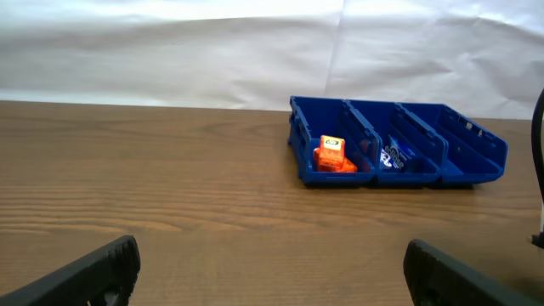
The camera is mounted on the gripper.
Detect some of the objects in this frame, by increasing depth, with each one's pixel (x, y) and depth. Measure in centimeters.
orange snack package: [348, 167]; 39.2 cm
orange snack package: [331, 155]; 39.2 cm
blue snack package: [400, 153]; 42.1 cm
blue snack package: [387, 164]; 42.1 cm
blue plastic bin: [474, 155]; 43.2 cm
blue plastic bin: [310, 118]; 49.8 cm
blue plastic bin: [387, 119]; 50.8 cm

